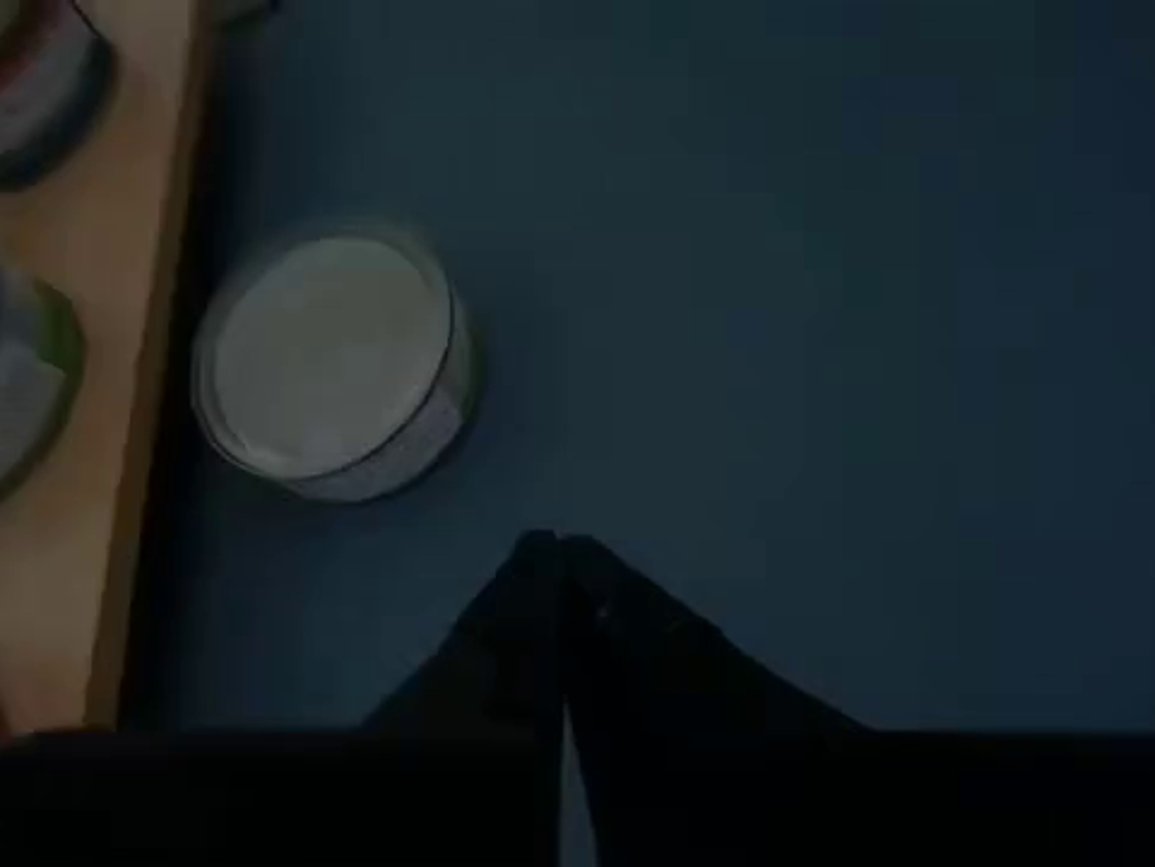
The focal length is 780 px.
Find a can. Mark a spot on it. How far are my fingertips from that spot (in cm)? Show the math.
Where the fingertips would meet: at (573, 577), depth ≈ 11.0 cm
Can: at (333, 362), depth ≈ 21.5 cm
Ahead = object depth - fingertip depth = 21.5 - 11.0 = 10.5 cm
Right of the fingertips ≈ -5.6 cm
Down from the fingertips ≈ -4.1 cm
Total distance = √(ahead² + right² + down²) = √(10.5² + (-5.6)² + (-4.1)²) = 12.6 cm
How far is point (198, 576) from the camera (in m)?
0.25
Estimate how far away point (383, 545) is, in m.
0.23
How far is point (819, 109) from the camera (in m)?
0.23
